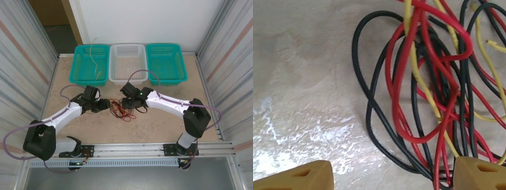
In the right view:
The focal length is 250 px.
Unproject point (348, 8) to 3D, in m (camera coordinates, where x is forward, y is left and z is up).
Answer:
(0.141, 0.018, 0.050)

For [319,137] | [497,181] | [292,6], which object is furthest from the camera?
[319,137]

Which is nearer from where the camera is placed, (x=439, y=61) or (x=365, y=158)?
(x=439, y=61)

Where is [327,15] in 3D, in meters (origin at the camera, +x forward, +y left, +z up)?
(0.137, 0.029, 0.044)

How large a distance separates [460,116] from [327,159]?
92 millimetres

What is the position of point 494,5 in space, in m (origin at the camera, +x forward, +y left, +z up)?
(0.187, -0.090, 0.069)

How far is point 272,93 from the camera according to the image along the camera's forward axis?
13.3 cm

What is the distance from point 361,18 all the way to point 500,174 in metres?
0.109

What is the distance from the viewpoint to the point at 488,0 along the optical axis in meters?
0.192

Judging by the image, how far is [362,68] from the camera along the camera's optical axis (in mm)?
153

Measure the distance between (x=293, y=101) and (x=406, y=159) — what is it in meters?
0.091

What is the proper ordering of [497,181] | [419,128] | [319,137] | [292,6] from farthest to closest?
[419,128], [319,137], [292,6], [497,181]

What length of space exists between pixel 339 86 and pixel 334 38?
0.091 feet

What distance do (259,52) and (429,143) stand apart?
13.1cm

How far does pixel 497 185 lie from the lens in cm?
7.1

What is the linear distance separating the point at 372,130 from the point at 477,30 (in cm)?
11.1

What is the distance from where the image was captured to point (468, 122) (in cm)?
18.4

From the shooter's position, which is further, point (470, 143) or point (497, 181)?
point (470, 143)

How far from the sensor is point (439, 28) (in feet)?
0.574

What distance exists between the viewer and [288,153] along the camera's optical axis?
0.472ft

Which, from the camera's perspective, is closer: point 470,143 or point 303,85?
point 303,85

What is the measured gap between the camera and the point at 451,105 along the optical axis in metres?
0.162

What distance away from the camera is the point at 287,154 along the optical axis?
14.4cm
